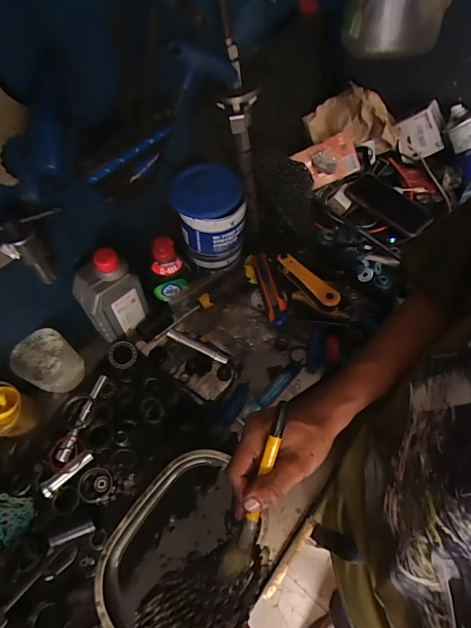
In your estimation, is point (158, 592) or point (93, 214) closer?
point (158, 592)

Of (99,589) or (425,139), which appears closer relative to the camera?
(99,589)

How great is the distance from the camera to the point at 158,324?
0.592m

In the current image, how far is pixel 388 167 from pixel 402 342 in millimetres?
473

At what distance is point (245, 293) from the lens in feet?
2.046

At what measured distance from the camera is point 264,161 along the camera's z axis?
542mm

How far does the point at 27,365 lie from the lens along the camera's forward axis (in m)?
0.502

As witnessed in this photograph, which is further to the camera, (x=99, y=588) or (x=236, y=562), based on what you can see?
(x=99, y=588)

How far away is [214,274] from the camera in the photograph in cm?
60.9

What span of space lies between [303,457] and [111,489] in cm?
28.8

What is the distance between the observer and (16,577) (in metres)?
0.424

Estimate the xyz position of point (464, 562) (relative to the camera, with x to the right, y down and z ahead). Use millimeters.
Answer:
(151, 164, 237)

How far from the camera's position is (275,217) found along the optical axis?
0.623 meters

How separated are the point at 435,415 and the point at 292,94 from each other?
2.245ft

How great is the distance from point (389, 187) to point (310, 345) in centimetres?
35.5

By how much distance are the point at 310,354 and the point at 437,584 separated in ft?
1.116

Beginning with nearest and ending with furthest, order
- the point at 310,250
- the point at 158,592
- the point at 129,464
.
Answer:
1. the point at 158,592
2. the point at 129,464
3. the point at 310,250

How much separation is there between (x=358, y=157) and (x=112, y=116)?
49.8cm

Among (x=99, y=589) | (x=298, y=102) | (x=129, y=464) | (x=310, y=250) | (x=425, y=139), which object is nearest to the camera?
(x=99, y=589)

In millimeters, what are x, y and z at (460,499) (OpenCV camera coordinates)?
(141, 116, 226)

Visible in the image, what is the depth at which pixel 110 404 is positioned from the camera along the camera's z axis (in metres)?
0.535

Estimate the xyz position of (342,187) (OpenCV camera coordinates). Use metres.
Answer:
(0.201, -0.237, 0.672)

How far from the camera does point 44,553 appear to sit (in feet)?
1.447
